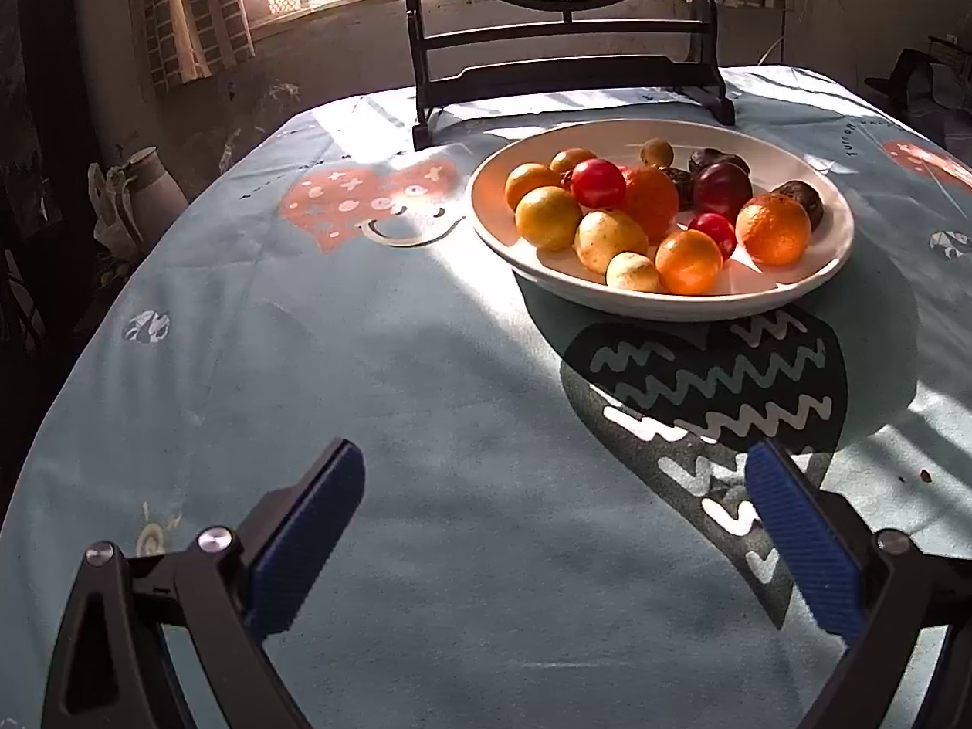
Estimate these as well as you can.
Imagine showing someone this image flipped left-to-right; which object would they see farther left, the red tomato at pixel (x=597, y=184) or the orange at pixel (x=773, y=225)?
the orange
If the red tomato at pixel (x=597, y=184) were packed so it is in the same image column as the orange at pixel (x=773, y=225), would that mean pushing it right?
yes
